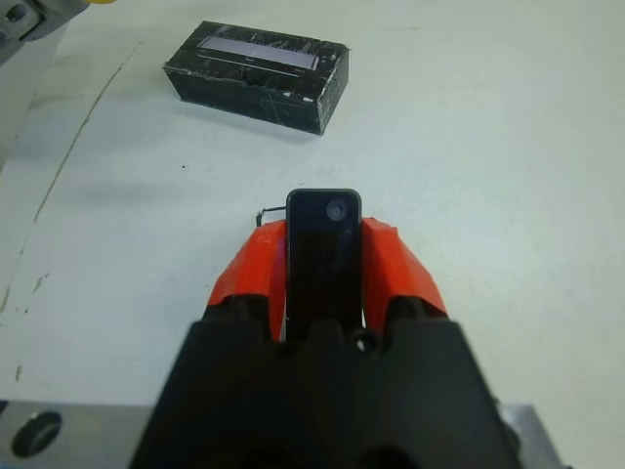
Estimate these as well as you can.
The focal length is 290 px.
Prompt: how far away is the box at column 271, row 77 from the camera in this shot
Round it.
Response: Roughly 18 cm.

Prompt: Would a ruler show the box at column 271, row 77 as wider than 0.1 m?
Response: no

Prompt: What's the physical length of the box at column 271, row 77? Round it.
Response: Somewhere around 11 cm.

